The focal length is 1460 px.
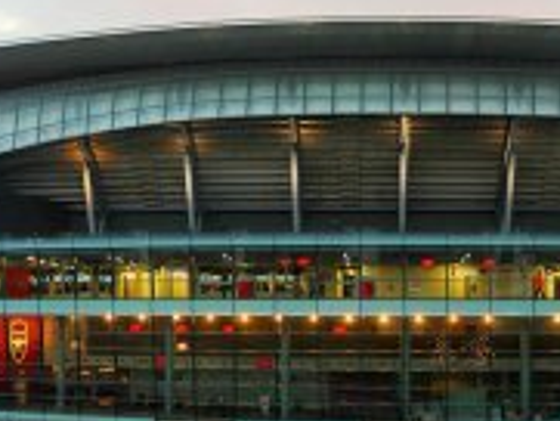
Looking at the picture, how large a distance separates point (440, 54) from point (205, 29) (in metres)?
10.4

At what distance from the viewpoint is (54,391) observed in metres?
60.5

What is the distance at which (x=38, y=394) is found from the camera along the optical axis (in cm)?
6071

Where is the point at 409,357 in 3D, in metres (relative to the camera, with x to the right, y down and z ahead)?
(5.14, 5.80, 57.50)

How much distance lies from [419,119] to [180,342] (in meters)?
13.6

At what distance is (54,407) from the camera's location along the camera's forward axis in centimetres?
6054

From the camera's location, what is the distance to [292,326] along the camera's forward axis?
58116mm

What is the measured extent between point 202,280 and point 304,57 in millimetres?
11642

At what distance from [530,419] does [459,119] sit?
13.0 metres

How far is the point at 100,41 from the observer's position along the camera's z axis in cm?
6211

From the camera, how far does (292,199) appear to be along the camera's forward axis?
2572 inches

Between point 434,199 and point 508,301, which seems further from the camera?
point 434,199

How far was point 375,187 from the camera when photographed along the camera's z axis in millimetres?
65353

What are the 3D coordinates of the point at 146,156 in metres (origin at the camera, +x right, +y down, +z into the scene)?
(-5.86, -2.41, 65.42)

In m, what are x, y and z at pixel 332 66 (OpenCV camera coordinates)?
(2.27, -6.17, 62.63)

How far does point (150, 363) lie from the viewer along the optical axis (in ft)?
196

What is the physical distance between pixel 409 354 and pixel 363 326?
216cm

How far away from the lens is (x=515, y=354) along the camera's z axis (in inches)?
2267

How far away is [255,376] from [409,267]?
767cm
